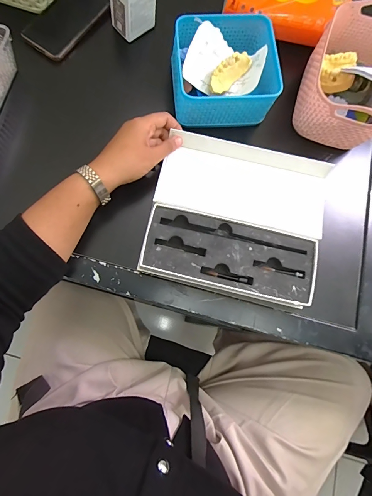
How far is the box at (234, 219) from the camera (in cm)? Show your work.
Edge pixels: (153, 198), (322, 236)
True size: about 22.3 cm
Apparent size = sqrt((322 - 153)^2 + (236 - 198)^2) = 173 px
Focal length: about 300 px
Distance from the camera = focal length * true size / apparent size = 300 * 22.3 / 173 = 38.7 cm
